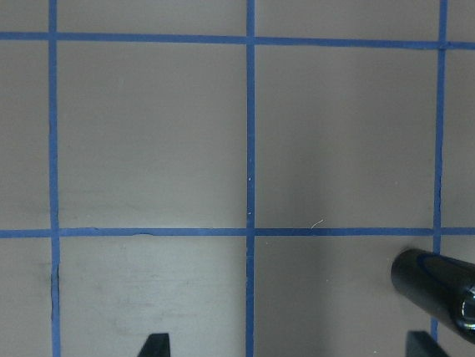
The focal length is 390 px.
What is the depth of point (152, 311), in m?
0.486
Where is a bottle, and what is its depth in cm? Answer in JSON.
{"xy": [474, 298], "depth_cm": 33.8}
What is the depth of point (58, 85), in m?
0.472
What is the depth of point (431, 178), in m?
0.497
